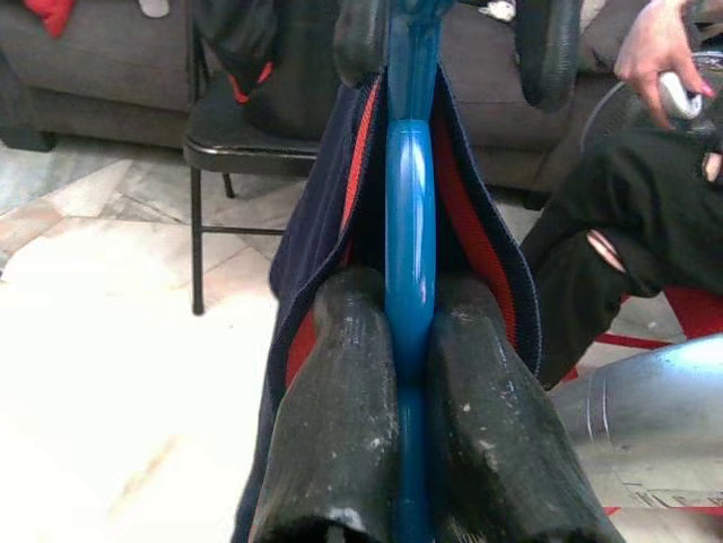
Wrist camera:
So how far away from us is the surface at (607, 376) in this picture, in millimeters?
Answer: ~314 mm
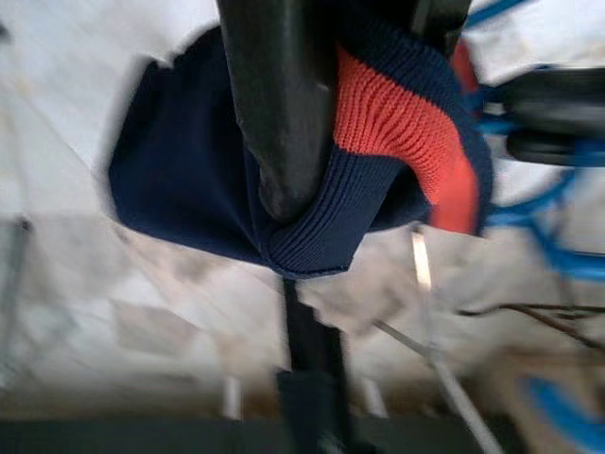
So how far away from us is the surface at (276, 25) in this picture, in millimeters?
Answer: ~62 mm
